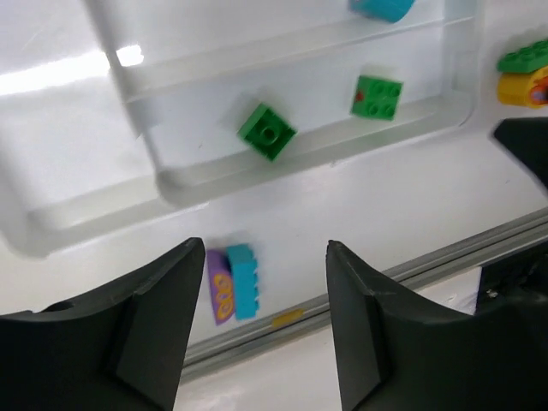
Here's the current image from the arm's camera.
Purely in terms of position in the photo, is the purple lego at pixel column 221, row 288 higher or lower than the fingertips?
lower
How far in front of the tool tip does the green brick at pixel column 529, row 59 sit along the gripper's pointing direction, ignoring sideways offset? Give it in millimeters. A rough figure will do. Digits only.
209
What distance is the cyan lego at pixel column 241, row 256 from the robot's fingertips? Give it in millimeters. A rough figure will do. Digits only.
153
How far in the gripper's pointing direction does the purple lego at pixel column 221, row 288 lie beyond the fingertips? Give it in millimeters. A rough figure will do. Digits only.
50
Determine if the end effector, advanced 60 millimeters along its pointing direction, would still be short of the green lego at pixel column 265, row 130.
yes
